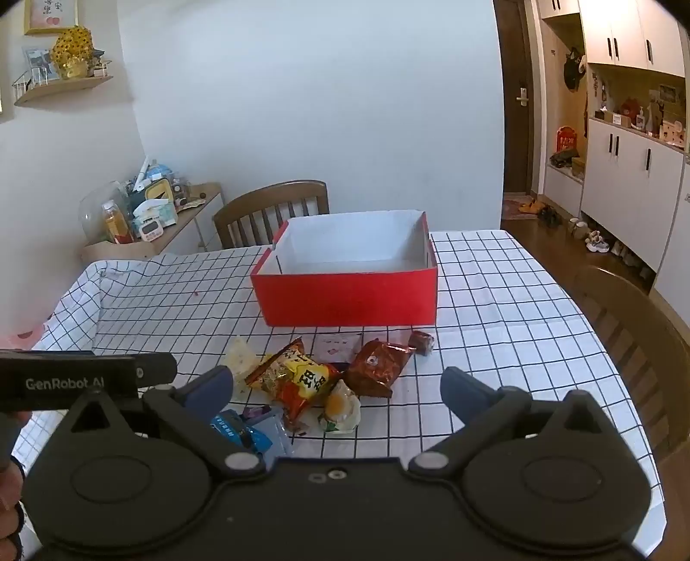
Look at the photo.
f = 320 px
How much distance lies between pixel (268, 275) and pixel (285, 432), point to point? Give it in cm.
approx 23.1 cm
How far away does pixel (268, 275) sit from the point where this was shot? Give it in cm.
47.2 cm, roughly.
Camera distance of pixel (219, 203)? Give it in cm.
Estimated at 132.3 cm.
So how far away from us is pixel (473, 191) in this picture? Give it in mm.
Roughly 1324 mm.
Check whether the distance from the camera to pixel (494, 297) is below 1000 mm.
yes
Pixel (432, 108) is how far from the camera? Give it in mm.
1118 mm, roughly.
